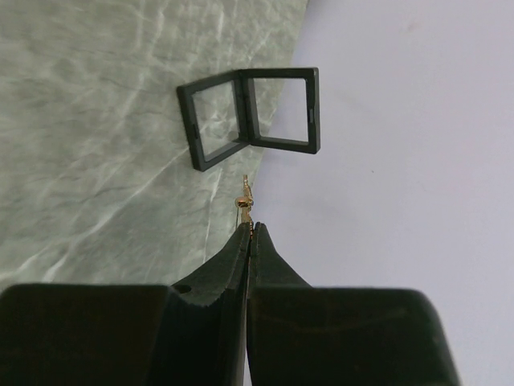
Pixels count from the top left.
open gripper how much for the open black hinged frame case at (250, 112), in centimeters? Looks like 6.8 centimeters.
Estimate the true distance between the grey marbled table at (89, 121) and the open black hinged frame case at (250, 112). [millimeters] It comes to 138 millimeters.
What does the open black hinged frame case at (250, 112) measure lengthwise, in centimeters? About 10.6 centimeters, I think.
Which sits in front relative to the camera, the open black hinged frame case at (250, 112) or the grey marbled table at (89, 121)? The grey marbled table is closer.
